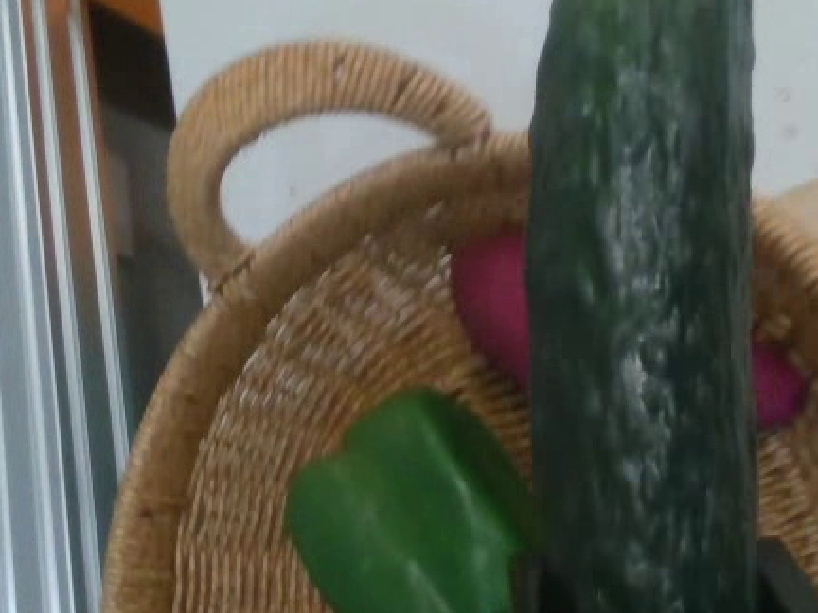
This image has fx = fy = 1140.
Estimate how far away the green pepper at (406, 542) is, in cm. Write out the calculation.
True size ≈ 7.1 cm
Endpoints: (326, 600), (514, 466)
Size in the image = √((514 − 326)² + (600 − 466)²) = 231 px
Depth = focal length × true size ÷ size in the image = 1140 × 7.1 ÷ 231 = 35.0 cm
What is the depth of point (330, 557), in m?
0.350
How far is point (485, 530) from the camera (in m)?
0.332
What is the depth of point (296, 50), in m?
0.320
